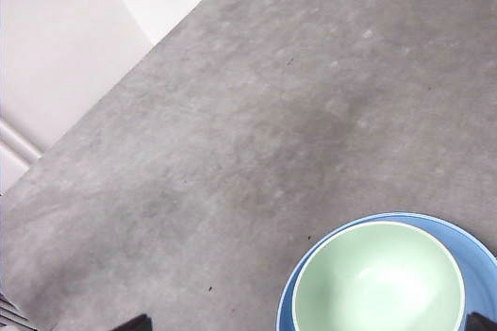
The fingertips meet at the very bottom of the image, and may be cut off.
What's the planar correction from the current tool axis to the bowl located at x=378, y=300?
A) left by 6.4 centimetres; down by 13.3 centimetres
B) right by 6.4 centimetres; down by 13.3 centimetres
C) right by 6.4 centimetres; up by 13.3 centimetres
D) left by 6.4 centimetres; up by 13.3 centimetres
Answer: B)
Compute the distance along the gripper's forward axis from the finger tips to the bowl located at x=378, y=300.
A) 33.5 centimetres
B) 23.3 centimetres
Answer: B)
